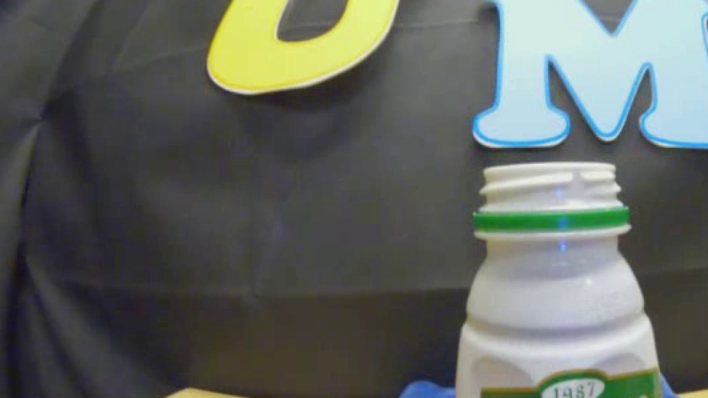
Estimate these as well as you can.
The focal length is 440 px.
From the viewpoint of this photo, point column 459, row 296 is 496 millimetres away.
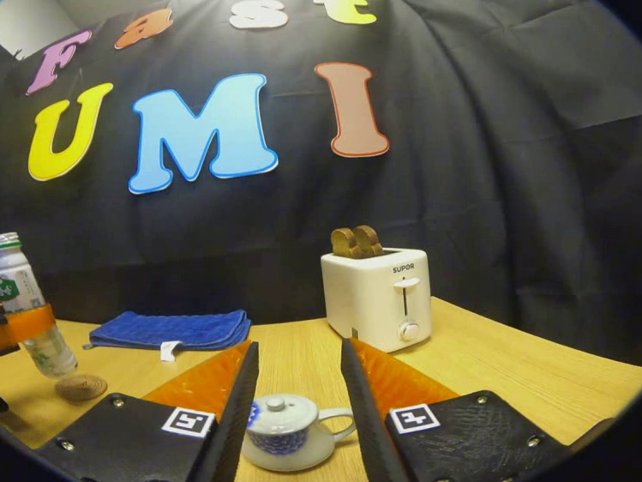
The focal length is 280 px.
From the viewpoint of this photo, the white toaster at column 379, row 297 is 363 millimetres away.
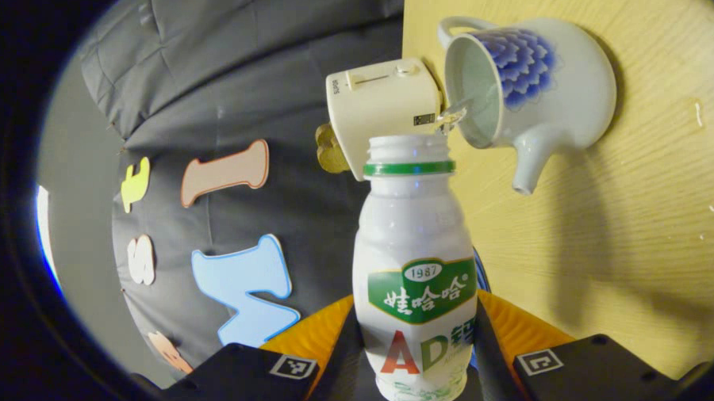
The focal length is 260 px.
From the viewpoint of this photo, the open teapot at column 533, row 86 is 69 millimetres away.
